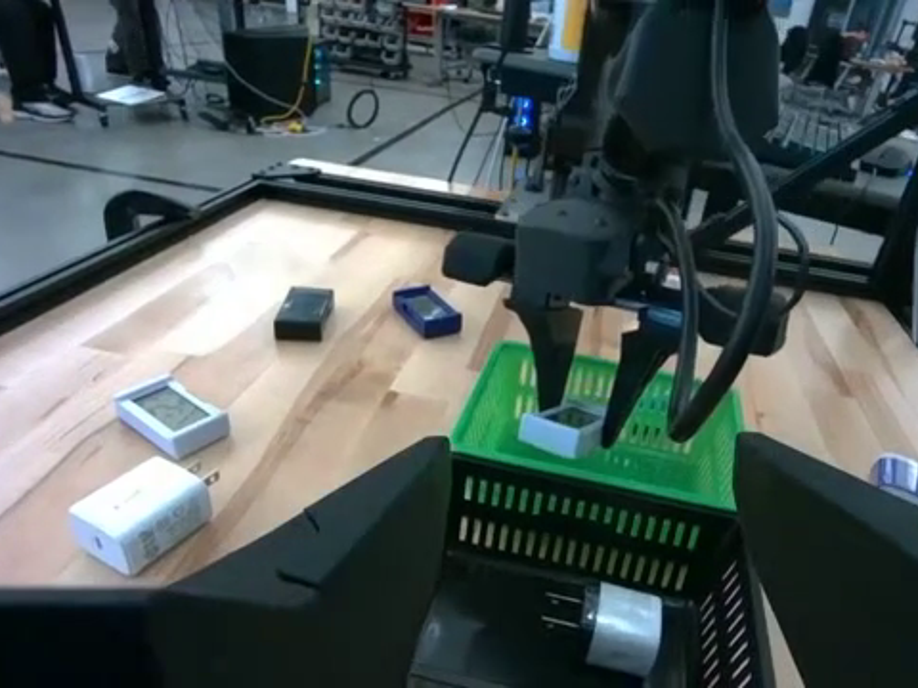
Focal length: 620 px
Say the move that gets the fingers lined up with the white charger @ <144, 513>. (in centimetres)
18.9 left; 10.8 down

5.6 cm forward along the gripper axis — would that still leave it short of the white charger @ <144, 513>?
Yep.

